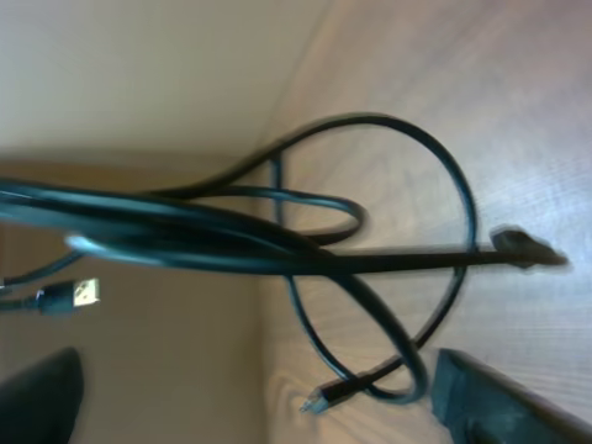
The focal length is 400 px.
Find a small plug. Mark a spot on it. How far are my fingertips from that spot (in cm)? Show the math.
Where the fingertips would meet: at (263, 368), depth ~ 9.5 cm
Small plug: at (69, 295), depth ~ 20.2 cm
Forward = object depth - fingertip depth = 20.2 - 9.5 = 10.7 cm
Right of the fingertips ~ -9.9 cm
Down from the fingertips ~ 0.3 cm
Total distance = sqrt(forward**2 + right**2 + down**2) = sqrt(10.7**2 + (-9.9)**2 + 0.3**2) = 14.6 cm
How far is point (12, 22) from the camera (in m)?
0.603
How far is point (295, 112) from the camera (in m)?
0.764
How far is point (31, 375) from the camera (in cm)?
7.4
